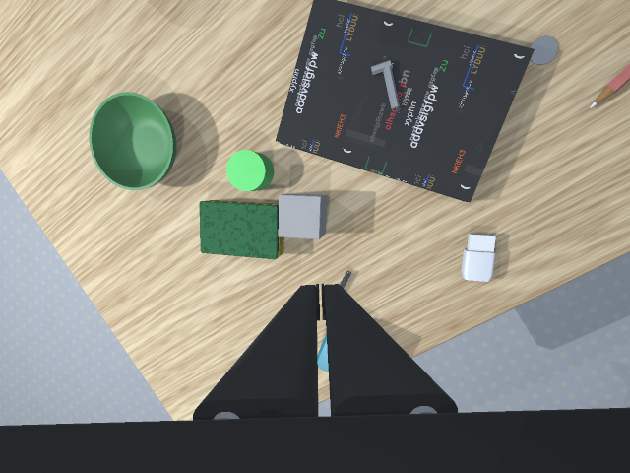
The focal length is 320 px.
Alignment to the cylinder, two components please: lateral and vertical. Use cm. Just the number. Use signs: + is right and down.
(-6.8, -3.6)
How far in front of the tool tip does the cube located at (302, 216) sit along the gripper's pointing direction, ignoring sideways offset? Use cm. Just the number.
16.0
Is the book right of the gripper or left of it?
right
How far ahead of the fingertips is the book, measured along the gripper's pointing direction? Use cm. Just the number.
17.2
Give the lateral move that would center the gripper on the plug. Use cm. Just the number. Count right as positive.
15.4
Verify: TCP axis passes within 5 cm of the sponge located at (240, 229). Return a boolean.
false
